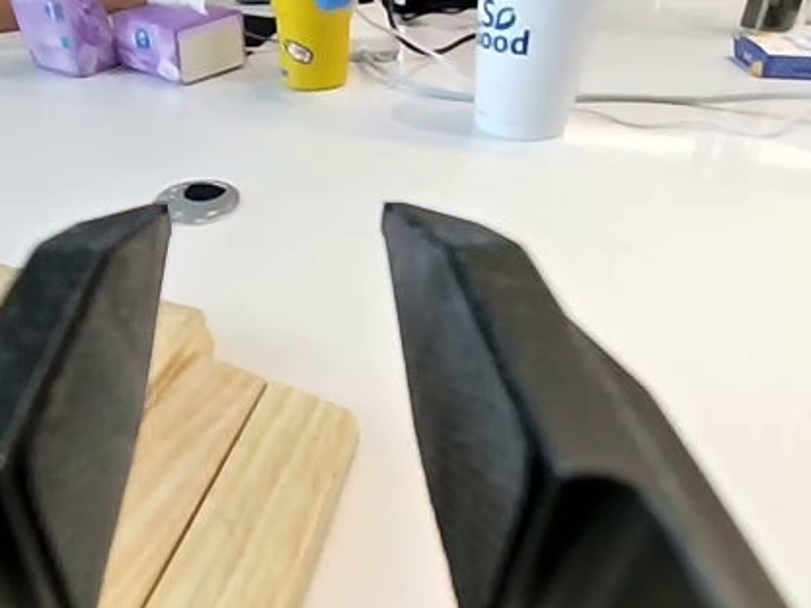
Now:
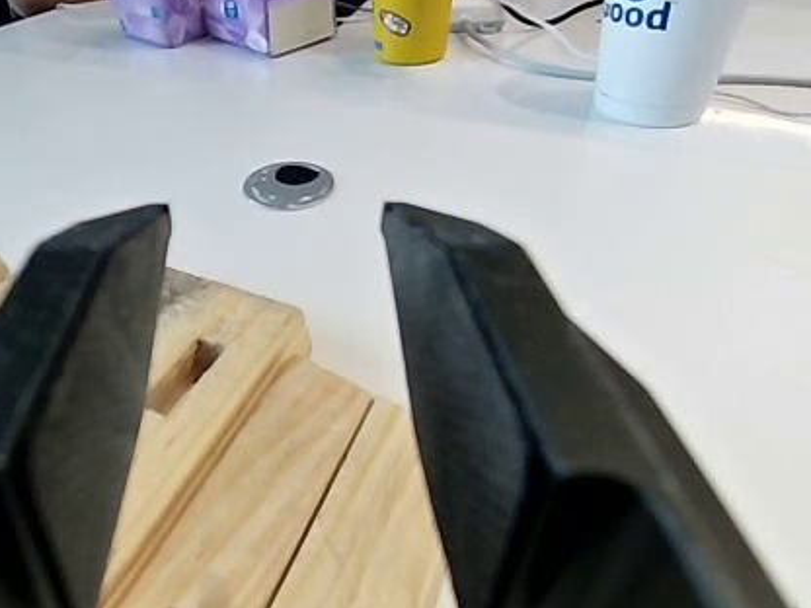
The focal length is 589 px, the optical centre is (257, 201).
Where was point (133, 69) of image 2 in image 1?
[44, 97]
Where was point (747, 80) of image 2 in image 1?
[602, 98]
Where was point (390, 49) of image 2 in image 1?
[295, 76]
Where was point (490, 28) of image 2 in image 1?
[386, 57]
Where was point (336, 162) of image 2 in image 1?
[242, 180]
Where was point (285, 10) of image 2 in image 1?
[195, 41]
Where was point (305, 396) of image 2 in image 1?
[204, 388]
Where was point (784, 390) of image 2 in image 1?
[626, 356]
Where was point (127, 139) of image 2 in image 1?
[37, 164]
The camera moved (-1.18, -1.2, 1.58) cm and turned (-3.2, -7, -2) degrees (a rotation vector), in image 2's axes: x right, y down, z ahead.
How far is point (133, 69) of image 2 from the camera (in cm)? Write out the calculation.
Match in image 1: (44, 97)
Lens distortion: small
With the camera's turn undone = (44, 97) rotated by (3.2, 7, 2) degrees = (125, 61)
Shift in x = 125 − 133 = -8 px, too small to triangulate
Depth by eye ≈ 61.1 cm
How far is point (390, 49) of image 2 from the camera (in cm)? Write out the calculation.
Match in image 1: (295, 76)
Lens distortion: small
With the camera's turn undone = (295, 76) rotated by (3.2, 7, 2) degrees = (374, 42)
Shift in x = 374 − 390 = -16 px
Pixels from centre = 374 − 257 = 117 px
Depth = (focal length × move right − pixels from centre × move ahead) / shift = (589 × (-1.18) − 117 × 1.58) / (-16) = (-695.02 − 184.86) / (-16) = -879.88 / (-16) = 55.0 cm
